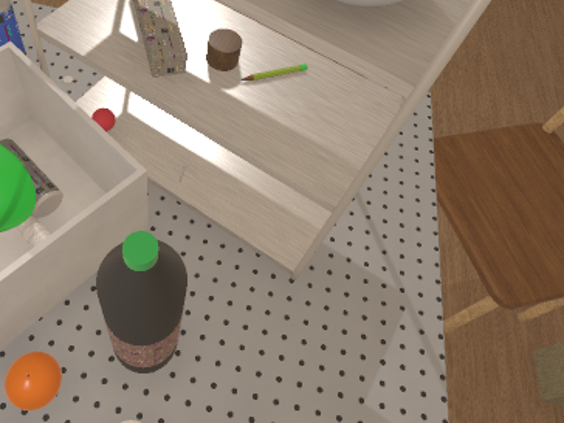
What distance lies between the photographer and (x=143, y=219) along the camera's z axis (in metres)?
0.696

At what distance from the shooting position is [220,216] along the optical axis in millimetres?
765

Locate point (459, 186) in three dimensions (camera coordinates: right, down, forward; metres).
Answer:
(0.421, -0.064, 1.264)

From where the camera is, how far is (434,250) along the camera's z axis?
83.9 centimetres

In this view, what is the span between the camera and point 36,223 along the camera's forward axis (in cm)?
67.0

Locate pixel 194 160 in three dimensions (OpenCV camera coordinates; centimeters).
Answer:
(-14.6, -8.4, 80.0)

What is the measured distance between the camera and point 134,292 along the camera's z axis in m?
0.427

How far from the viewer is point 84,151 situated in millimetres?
691

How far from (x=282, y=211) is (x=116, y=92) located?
1.194ft

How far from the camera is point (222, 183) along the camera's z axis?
792 millimetres

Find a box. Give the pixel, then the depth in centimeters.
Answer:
[158, 22], 60.4 centimeters

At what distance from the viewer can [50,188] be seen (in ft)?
2.222

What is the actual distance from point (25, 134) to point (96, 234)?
294 millimetres
